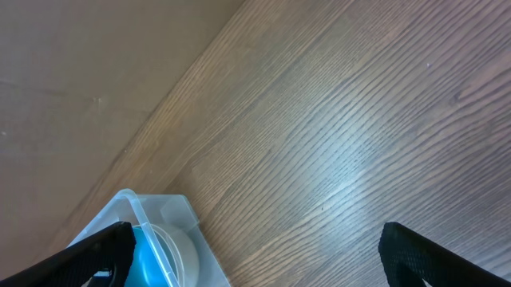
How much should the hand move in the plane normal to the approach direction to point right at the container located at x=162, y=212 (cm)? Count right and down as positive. [-17.5, 25.5]
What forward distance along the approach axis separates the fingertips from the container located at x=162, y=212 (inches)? 12.6
